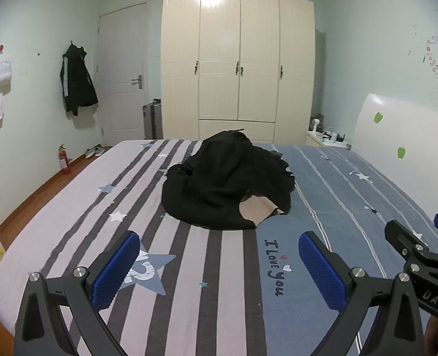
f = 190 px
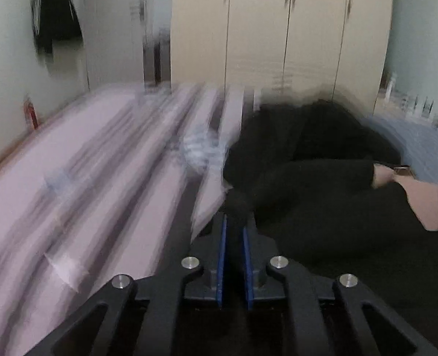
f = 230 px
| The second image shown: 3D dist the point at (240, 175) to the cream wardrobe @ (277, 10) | 1.575 metres |
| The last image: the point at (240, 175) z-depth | 0.383 metres |
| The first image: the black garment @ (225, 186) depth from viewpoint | 0.744 metres |
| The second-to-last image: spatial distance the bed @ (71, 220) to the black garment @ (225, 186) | 0.658 metres |
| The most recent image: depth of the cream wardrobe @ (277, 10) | 1.297 metres |
